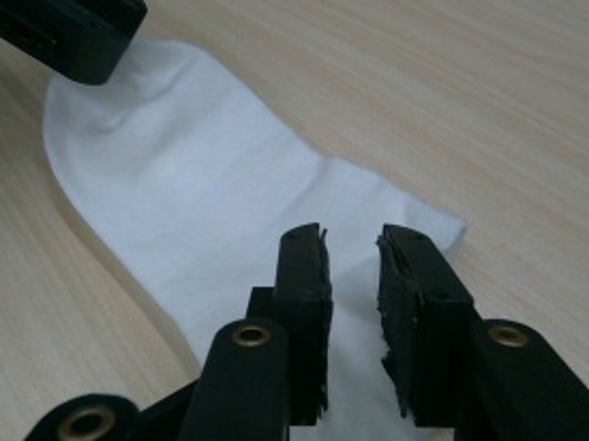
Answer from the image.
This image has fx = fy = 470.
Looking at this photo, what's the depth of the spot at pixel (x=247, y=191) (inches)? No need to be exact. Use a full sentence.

The distance between the lens and the spot at pixel (x=247, y=191) is 7 inches.

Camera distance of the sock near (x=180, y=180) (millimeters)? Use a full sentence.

The sock near (x=180, y=180) has a depth from the camera of 180 millimeters.

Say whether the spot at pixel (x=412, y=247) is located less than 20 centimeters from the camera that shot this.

Yes.

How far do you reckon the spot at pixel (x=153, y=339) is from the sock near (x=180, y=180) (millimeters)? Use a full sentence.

The estimated distance from the sock near (x=180, y=180) to the spot at pixel (x=153, y=339) is 62 millimeters.

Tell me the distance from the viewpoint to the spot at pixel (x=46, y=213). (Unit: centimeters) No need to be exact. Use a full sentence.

From the lens, the spot at pixel (x=46, y=213) is about 18 centimeters away.

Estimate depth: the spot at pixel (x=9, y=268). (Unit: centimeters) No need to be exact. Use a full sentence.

The spot at pixel (x=9, y=268) sits 17 centimeters from the camera.

